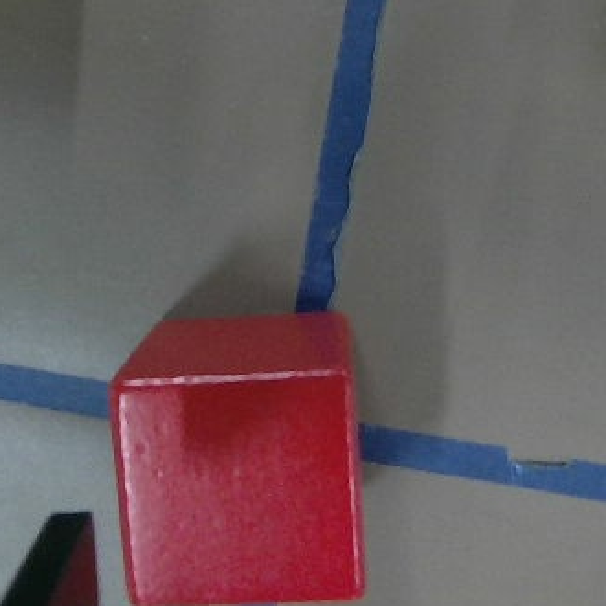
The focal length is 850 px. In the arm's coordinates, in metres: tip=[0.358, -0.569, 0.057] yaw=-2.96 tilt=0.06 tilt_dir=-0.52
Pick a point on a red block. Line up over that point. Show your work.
Red block: at (232, 410)
Going straight down, the gripper lands at: (348, 502)
Error right in the image ≈ -0.023 m
Error up in the image ≈ 0.019 m
Image right, in the arm's axes = (cos(yaw), sin(yaw)) = (cos(-2.96), sin(-2.96)) = (-0.984, -0.181)
Image up, in the arm's axes = (-sin(yaw), cos(yaw)) = (0.181, -0.984)
Move = error right × image right + error up × image up = -0.023 × (-0.984, -0.181) + 0.019 × (0.181, -0.984) = (0.026, -0.015) m
Goal = tip + move = (0.358, -0.569) + (0.026, -0.015) = (0.384, -0.584) m
Distance to move = √(0.026² + (-0.015)²) = 0.030 m
Lined up before moving (within 0.02 m)? 0.030 ≥ 0.02, so no
